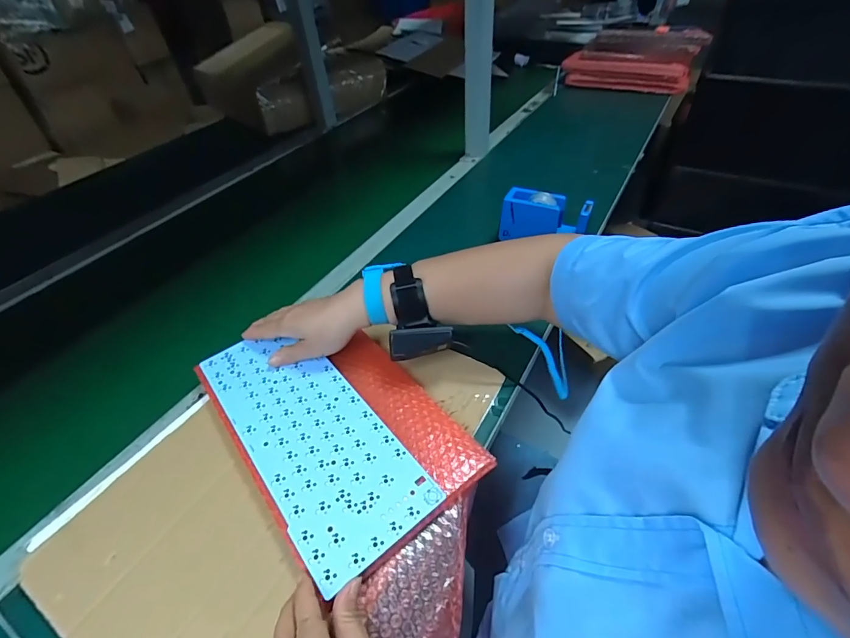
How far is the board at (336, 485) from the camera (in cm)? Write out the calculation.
Endpoints: (222, 350), (390, 549)
True size ≈ 26.7 cm
Size in the image = √((390 - 222)² + (549 - 350)²) = 260 px
Focal length ≈ 420 px
Distance from the camera = focal length · true size / size in the image = 420 · 26.7 / 260 = 43.1 cm
